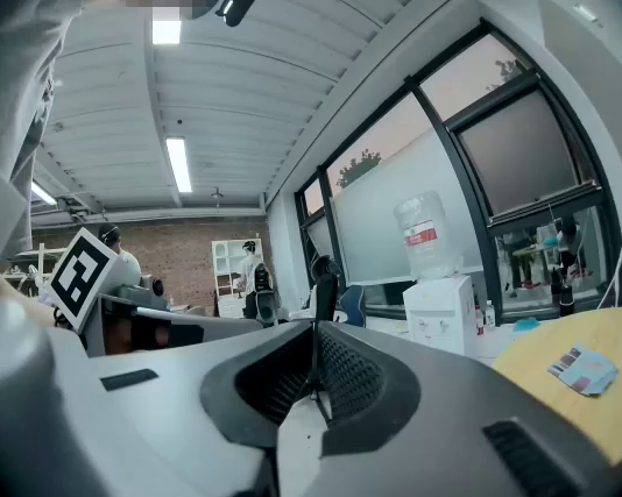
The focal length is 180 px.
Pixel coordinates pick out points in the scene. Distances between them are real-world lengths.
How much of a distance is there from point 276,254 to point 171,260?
6.783 feet

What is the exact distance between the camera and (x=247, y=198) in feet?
11.984

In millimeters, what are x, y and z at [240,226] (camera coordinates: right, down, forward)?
(-1513, -464, 3603)

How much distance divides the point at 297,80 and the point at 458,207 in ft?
6.286

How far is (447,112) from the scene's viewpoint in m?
0.930

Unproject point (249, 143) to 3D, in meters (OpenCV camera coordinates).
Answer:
(-0.860, -1.440, 2.130)

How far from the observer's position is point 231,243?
3339 millimetres

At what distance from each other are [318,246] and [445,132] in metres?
2.347

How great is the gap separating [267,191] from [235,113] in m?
1.992

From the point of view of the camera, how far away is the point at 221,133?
181.6cm

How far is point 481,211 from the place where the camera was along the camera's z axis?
87.1cm

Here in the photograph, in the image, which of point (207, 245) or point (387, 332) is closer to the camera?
point (387, 332)

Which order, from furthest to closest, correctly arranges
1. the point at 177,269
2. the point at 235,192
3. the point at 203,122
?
the point at 235,192 → the point at 177,269 → the point at 203,122

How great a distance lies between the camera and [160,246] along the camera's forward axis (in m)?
2.772

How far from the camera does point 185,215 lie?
3.009 meters

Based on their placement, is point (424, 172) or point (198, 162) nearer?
point (424, 172)

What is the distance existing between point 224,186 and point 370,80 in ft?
9.526

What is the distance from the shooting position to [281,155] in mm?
2522

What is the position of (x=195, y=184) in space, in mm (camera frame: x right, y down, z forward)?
(-2066, -1109, 2685)

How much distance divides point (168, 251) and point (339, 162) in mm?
3412

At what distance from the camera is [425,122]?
1.130 metres

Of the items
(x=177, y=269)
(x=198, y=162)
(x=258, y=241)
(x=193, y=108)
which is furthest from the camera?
(x=258, y=241)
